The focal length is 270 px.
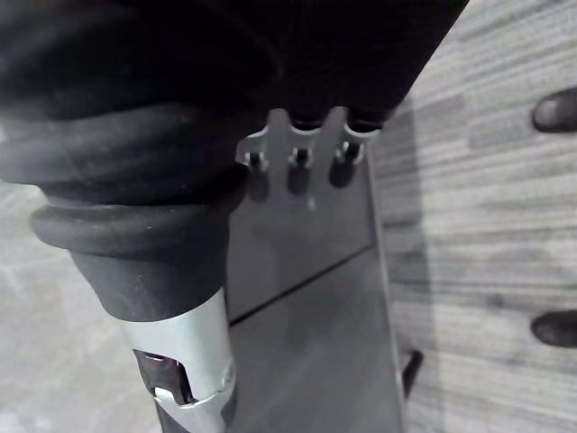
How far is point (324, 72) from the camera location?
70 millimetres

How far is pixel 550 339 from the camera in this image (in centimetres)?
49.1

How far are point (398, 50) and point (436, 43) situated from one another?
0.039 feet

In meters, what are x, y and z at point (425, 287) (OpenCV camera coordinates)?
(0.332, 0.138, 0.627)

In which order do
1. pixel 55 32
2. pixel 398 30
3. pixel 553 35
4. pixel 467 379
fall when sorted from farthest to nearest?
1. pixel 467 379
2. pixel 553 35
3. pixel 398 30
4. pixel 55 32

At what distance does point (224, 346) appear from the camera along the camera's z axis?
7.8 centimetres

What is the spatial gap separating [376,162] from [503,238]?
296mm

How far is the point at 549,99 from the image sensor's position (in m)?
0.445

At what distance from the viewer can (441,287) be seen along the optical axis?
60.4 centimetres

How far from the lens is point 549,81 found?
44.1 cm

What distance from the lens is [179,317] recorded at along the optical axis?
0.064 metres

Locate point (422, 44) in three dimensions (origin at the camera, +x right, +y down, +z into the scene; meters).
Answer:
(0.034, -0.045, 0.066)

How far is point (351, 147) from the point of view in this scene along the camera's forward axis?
178 millimetres

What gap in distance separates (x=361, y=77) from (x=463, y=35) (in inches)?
24.56

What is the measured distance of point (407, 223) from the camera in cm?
62.9

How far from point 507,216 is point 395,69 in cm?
58.7

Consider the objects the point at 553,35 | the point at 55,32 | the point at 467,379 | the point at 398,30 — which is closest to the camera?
the point at 55,32

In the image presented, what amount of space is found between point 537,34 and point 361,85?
2.005ft

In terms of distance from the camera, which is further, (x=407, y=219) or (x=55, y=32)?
(x=407, y=219)

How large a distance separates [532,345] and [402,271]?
0.865 feet

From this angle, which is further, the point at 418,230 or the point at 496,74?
the point at 418,230

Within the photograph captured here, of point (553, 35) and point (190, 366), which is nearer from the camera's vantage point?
point (190, 366)

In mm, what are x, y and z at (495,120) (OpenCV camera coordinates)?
(391, -195, 496)
